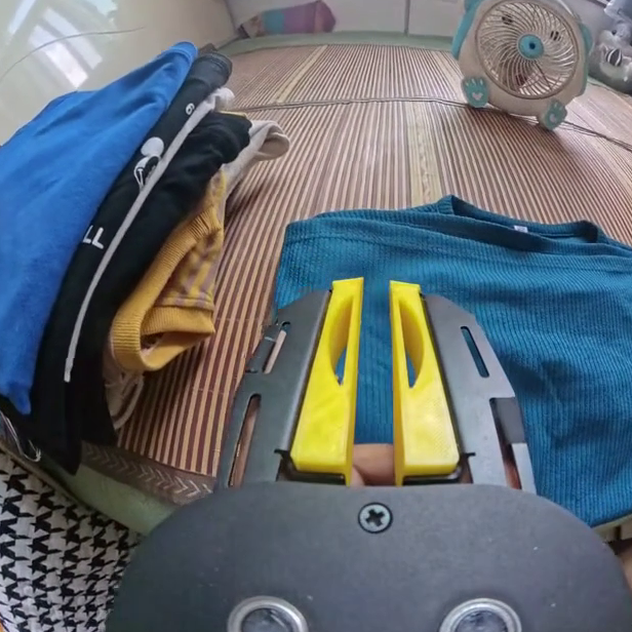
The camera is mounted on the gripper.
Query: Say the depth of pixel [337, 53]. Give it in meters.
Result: 0.777 meters.
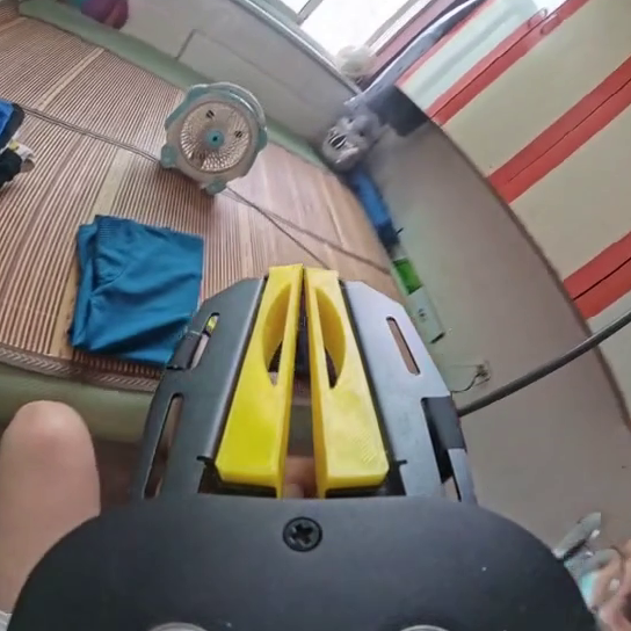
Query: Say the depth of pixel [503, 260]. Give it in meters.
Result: 1.455 meters.
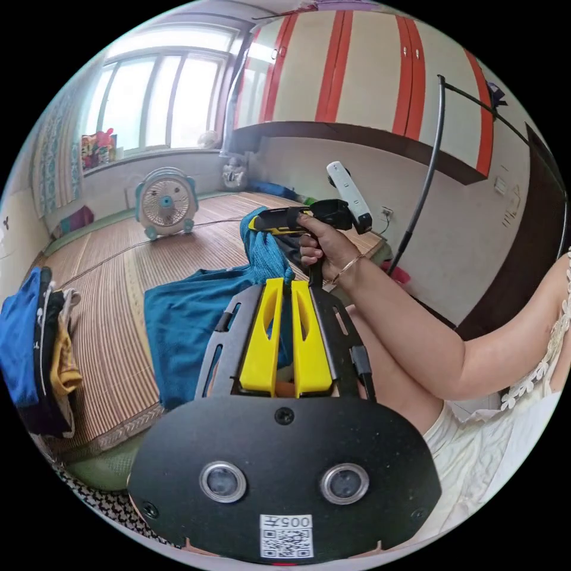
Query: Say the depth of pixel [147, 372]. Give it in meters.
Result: 0.247 meters.
